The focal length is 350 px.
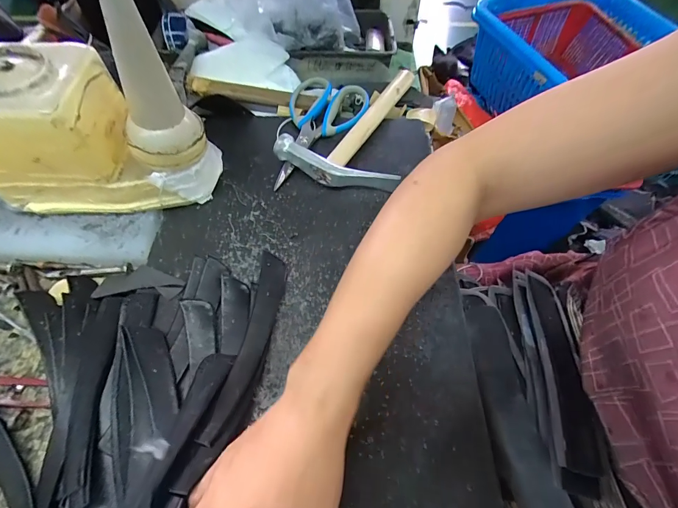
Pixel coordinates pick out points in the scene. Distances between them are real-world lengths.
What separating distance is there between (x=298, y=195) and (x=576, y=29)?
0.96m

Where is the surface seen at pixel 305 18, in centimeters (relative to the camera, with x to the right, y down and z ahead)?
(-4.1, -28.9, 42.7)

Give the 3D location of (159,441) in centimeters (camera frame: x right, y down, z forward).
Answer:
(-12.4, 12.9, 24.0)

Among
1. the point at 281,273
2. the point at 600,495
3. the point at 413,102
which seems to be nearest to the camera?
the point at 600,495

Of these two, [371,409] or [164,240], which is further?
[164,240]

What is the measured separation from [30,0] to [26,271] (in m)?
0.37

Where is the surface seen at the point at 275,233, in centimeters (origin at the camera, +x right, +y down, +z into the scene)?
(-6.6, -2.1, 35.9)

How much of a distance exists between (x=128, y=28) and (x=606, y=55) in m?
1.10

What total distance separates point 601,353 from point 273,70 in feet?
1.56

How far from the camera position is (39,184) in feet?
1.07

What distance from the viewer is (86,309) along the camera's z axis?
323 millimetres

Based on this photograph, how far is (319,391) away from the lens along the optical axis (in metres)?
0.20

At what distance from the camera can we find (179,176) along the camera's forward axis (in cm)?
34.4

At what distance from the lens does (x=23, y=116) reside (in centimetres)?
26.6

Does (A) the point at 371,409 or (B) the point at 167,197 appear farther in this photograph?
(B) the point at 167,197

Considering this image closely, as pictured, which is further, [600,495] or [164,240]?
[164,240]

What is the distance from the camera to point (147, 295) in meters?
0.32

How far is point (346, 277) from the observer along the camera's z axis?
0.834ft

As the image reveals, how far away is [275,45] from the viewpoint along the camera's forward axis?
0.45 meters

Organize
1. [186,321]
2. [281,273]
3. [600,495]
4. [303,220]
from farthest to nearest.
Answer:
[303,220] → [281,273] → [186,321] → [600,495]

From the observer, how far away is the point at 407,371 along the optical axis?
28.9cm

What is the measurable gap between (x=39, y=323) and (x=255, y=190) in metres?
0.23

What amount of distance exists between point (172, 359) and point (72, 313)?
0.12 metres
